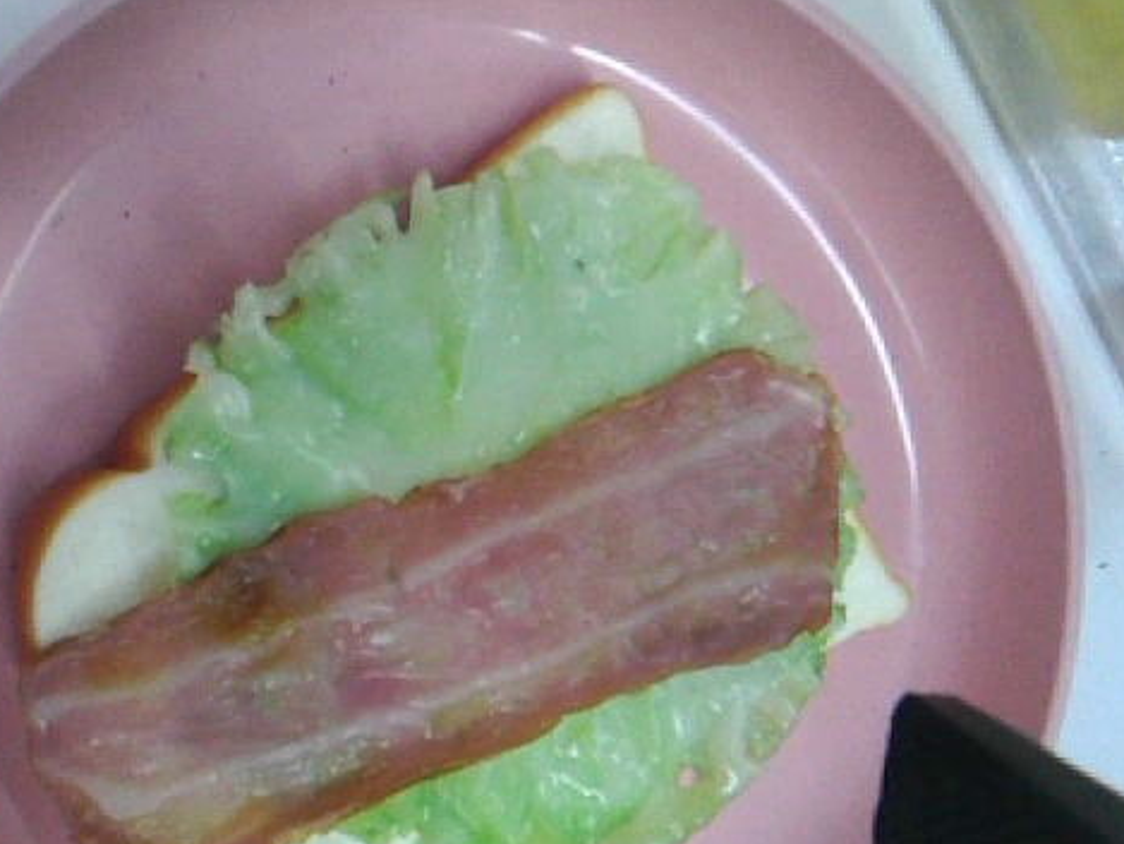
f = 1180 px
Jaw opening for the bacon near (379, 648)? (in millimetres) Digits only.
42
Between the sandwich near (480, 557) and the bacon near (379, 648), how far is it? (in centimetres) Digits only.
2.1
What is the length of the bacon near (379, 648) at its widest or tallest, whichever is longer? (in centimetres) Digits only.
13.1
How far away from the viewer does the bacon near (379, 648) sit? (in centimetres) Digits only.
17.9
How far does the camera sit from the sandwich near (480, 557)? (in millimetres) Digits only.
181
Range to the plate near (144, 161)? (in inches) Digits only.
7.4
